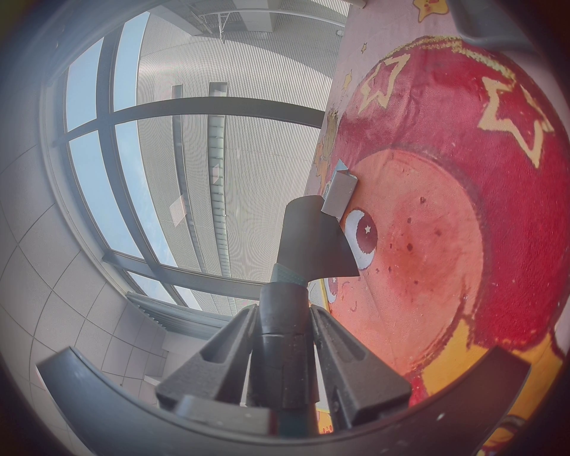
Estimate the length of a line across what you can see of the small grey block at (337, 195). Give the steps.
Real size ≈ 5.7 cm
Endpoints: (330, 215), (348, 171)
Size in pixels = √((348 - 330)² + (215 - 171)²) = 48 px
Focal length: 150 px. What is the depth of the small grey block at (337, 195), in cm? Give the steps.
Distance from the camera = focal length × real size / size in pixels = 150 × 5.7 / 48 = 17.8 cm
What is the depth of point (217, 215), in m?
1.044
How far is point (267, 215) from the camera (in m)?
1.053
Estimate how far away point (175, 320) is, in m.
1.838
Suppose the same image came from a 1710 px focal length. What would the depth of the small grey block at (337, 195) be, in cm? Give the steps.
Distance from the camera = focal length × real size / size in pixels = 1710 × 5.7 / 48 = 203.1 cm
